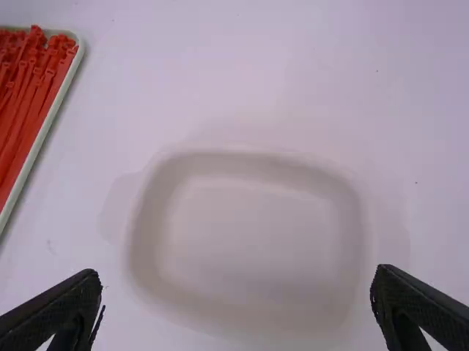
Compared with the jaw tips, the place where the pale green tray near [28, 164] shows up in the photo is higher.
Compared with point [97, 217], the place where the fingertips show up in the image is lower.
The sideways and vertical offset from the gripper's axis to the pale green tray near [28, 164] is 21.9 centimetres to the left and 4.4 centimetres down.
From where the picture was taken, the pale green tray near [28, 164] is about 29.9 centimetres away.
